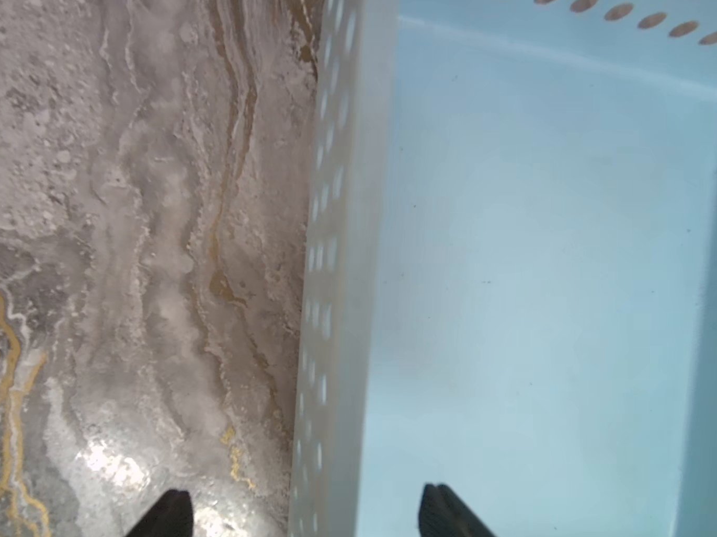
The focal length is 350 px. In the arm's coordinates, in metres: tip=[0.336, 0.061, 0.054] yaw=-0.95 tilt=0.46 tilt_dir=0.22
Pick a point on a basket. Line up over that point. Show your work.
Basket: pixel (561, 330)
Spot straight below the gripper: (286, 434)
Gap right in the image: about 0.121 m
Gap up in the image: about 0.035 m
Image right, in the arm's axes = (cos(yaw), sin(yaw)) = (cos(-0.95), sin(-0.95)) = (0.582, -0.813)
Image up, in the arm's axes = (-sin(yaw), cos(yaw)) = (0.813, 0.582)
Move = gap right * image right + gap up * image up = 0.121 * (0.582, -0.813) + 0.035 * (0.813, 0.582) = (0.099, -0.078) m
Goal = tip + move = (0.336, 0.061) + (0.099, -0.078) = (0.435, -0.017) m
Length of the move = sqrt(0.099^2 + (-0.078)^2) = 0.126 m
Lined up before moving (within 0.02 m)? 0.126 >= 0.02, so no
